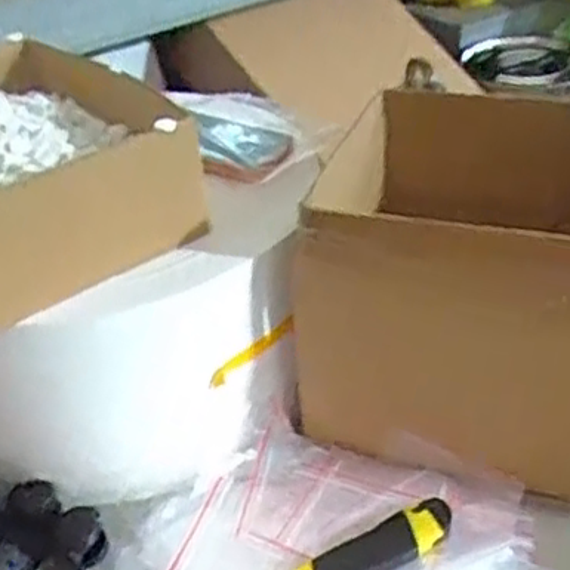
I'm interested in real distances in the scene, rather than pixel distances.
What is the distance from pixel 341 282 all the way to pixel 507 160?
0.266 metres

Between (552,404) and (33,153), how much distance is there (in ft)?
1.518

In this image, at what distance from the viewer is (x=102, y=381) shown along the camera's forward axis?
0.714 meters

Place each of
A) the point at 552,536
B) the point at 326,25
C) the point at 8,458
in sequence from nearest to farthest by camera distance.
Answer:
the point at 552,536, the point at 8,458, the point at 326,25

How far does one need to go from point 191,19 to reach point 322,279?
1.718 feet

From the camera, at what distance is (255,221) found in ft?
2.906

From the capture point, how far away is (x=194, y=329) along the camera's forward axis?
0.720 m

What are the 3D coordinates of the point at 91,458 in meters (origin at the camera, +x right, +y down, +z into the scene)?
(-0.168, 0.150, 0.734)

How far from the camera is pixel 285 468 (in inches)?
29.46

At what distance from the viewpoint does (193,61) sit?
1.118m

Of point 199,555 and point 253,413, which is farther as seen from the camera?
point 253,413

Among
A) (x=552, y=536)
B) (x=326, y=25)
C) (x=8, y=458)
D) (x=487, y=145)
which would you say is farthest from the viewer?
(x=326, y=25)

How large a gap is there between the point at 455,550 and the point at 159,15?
28.18 inches

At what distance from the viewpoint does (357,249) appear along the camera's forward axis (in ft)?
2.190

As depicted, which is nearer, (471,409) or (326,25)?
(471,409)

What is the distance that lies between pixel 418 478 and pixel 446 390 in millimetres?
83

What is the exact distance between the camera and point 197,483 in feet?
2.443

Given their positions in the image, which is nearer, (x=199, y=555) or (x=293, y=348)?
(x=199, y=555)

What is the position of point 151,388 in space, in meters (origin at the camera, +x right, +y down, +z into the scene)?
(-0.113, 0.088, 0.727)

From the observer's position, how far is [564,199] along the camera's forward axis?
2.946 ft

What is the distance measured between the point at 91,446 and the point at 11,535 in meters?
0.098

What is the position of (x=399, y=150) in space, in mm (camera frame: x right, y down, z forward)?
(113, -132, 888)

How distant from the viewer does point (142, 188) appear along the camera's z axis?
68.0 cm
